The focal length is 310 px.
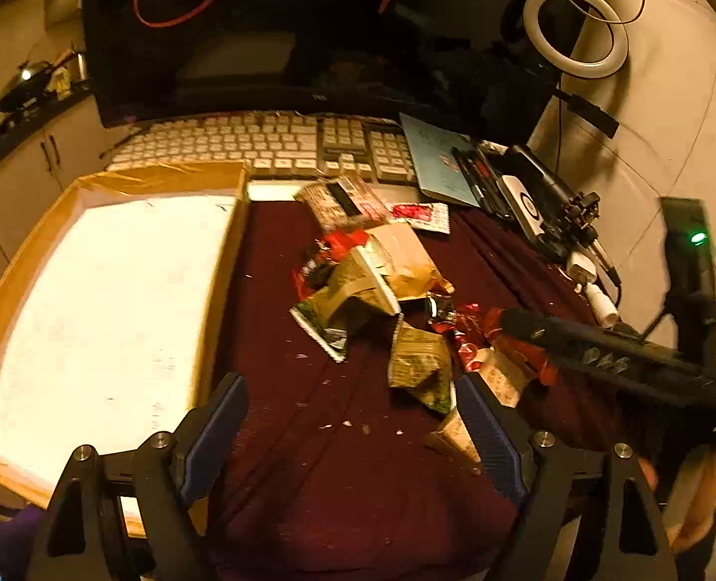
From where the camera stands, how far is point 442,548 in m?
0.125

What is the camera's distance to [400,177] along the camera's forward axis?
0.349 metres

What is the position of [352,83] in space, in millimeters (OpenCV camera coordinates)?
(-7, -287, 356)

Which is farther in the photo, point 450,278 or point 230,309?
point 450,278

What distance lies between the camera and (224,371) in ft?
0.592

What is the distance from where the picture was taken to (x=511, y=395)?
18.4 cm

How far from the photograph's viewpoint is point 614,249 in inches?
11.73

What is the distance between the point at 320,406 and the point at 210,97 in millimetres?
422

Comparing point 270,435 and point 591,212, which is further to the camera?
point 591,212

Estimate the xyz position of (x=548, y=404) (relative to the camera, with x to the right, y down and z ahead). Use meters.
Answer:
(0.151, 0.089, 0.197)

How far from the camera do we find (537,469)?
0.061 meters

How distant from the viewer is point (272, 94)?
13.93 inches

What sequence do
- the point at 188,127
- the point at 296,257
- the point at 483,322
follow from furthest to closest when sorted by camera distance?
the point at 188,127 → the point at 296,257 → the point at 483,322

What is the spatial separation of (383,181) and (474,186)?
0.376 ft

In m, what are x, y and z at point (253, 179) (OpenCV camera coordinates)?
(-0.118, -0.127, 0.320)

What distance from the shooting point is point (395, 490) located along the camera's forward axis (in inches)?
5.84

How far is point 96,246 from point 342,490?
0.309 meters

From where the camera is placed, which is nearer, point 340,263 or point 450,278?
point 340,263

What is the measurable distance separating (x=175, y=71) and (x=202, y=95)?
61 mm

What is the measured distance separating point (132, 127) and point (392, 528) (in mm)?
555

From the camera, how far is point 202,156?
0.306 metres

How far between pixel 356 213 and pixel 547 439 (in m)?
0.249

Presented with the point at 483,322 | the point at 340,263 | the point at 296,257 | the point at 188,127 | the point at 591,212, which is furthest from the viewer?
the point at 188,127
